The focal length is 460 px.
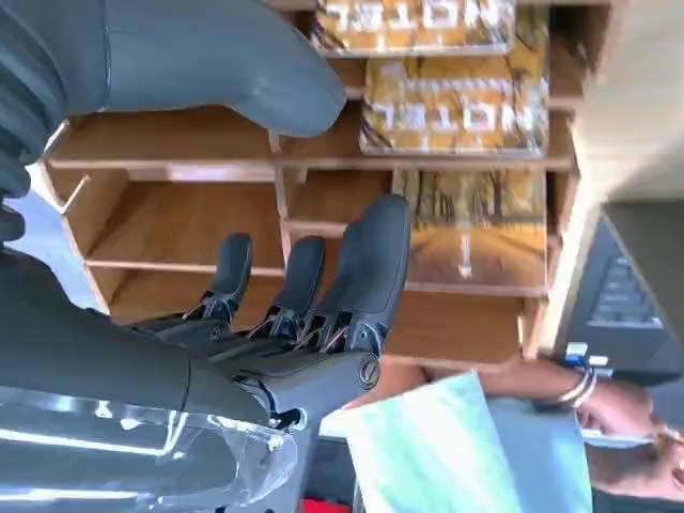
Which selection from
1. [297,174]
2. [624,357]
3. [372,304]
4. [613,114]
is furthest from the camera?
[624,357]

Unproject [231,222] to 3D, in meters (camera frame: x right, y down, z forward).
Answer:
(-0.053, -0.016, 0.219)

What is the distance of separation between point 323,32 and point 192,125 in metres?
0.079

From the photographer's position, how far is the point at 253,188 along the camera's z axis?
0.231 m

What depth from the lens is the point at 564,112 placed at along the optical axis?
0.157m

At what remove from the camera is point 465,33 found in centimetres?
12.7

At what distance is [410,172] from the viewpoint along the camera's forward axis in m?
0.174

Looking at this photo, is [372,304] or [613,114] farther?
[613,114]

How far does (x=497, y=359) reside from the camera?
19.1 centimetres

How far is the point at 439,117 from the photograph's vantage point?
0.465ft

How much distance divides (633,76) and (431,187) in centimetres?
14.5

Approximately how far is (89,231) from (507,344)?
7.84 inches

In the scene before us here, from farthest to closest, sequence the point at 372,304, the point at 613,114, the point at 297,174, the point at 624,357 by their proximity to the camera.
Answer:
1. the point at 624,357
2. the point at 613,114
3. the point at 297,174
4. the point at 372,304

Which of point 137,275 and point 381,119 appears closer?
point 381,119

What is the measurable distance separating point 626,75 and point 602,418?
38.1 cm

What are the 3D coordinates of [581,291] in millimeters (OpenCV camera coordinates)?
(195, 28, 377)

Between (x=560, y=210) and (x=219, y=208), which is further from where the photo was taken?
(x=219, y=208)

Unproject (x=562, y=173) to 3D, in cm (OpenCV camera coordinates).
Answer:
(7.7, -2.9, 16.2)

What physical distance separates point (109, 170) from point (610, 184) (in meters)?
0.292

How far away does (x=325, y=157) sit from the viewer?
167 millimetres

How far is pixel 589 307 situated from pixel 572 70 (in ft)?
0.982

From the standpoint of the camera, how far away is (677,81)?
0.231 m

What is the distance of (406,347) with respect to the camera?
198 mm
